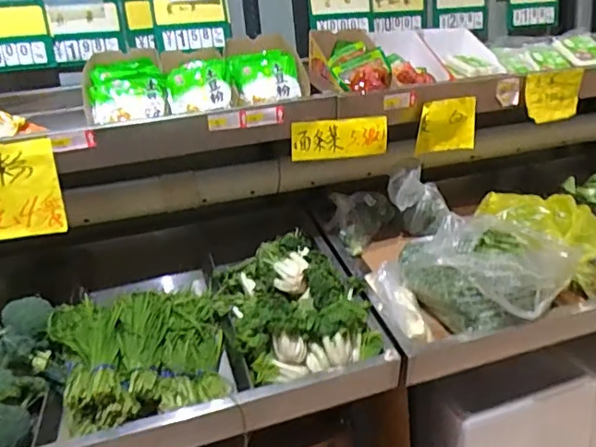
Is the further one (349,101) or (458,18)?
(458,18)

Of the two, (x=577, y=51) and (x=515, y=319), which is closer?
(x=515, y=319)

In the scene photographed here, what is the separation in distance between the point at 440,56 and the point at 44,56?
1.009 metres

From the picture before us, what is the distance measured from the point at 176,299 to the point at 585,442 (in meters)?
1.209

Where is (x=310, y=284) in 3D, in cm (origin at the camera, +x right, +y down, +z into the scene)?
(3.0, 14.2, 126.1)

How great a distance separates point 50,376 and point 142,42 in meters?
0.837

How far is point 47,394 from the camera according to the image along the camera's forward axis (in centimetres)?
113.9

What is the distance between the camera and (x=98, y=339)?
3.766ft

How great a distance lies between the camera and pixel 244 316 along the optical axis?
4.211 ft

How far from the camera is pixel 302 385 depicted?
1.164m

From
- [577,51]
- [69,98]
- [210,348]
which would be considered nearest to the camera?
[210,348]

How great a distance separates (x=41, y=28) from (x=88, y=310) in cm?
67.9

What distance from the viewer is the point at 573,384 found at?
146.6 centimetres

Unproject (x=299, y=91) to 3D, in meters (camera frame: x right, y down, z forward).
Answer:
(0.005, -0.319, 1.326)

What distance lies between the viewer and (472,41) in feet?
4.997

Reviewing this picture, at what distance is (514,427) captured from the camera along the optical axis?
1419 millimetres

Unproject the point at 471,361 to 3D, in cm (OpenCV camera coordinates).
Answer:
(41.9, 33.3, 130.0)

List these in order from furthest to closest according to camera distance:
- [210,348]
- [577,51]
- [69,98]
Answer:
[577,51] → [69,98] → [210,348]

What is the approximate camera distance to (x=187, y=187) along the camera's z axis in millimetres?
1514

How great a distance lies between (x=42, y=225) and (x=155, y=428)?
0.482 meters

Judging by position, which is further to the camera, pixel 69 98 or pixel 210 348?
pixel 69 98

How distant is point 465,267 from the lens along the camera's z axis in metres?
1.254

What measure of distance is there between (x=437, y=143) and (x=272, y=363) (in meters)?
0.707
